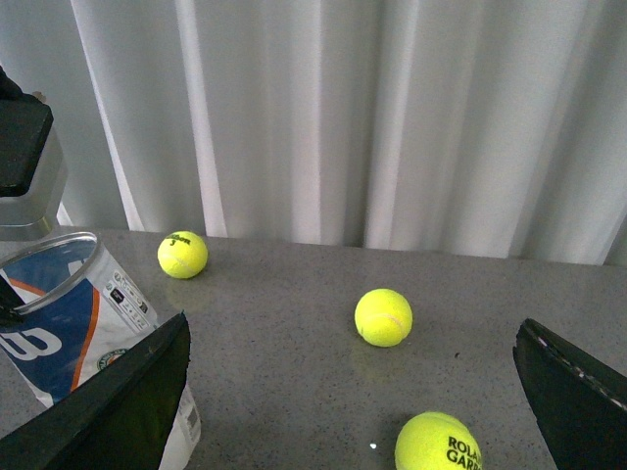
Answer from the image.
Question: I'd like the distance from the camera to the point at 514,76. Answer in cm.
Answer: 51.6 cm

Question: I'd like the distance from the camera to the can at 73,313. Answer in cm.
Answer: 20.9 cm

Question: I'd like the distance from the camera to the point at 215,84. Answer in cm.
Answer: 54.3 cm

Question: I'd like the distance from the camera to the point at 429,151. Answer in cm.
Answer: 57.9 cm

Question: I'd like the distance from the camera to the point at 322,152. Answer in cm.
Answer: 57.9 cm

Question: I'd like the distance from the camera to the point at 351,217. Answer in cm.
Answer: 66.3 cm

